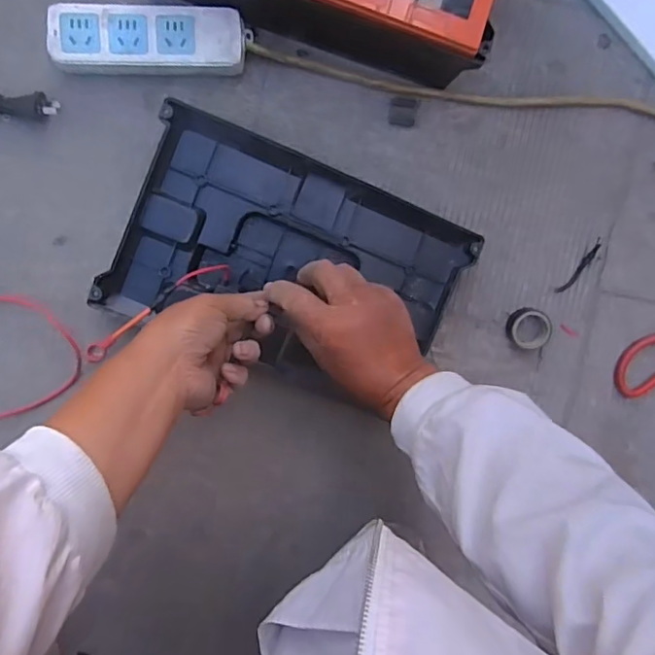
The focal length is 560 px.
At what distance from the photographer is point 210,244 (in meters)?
0.542

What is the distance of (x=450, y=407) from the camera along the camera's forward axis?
380 millimetres

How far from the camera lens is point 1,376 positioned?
550mm

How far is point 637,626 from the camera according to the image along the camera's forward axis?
25.6cm

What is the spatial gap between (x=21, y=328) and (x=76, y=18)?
0.956 ft

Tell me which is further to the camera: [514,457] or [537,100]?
[537,100]

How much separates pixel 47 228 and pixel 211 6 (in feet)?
0.856

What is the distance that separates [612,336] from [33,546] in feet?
1.924

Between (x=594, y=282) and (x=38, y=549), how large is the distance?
1.885ft

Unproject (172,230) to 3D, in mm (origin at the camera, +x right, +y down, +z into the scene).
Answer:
(-149, -93, 538)

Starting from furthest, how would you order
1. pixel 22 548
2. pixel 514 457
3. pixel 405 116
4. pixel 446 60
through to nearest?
pixel 405 116 → pixel 446 60 → pixel 514 457 → pixel 22 548

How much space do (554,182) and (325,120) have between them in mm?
253

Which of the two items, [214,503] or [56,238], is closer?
[56,238]

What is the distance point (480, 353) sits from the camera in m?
0.612

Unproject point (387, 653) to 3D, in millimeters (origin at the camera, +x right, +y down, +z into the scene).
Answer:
(26, 140, 240)

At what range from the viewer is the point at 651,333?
63.4 cm

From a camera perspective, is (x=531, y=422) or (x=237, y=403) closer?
(x=531, y=422)

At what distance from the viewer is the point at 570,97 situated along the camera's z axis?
1.915 ft

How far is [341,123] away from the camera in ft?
1.865

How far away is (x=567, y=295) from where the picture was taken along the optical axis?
2.006ft

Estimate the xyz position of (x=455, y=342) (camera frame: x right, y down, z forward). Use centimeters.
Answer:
(13.9, 1.6, 60.6)

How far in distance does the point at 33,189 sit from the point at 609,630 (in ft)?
1.857

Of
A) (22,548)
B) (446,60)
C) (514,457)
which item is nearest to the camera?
(22,548)
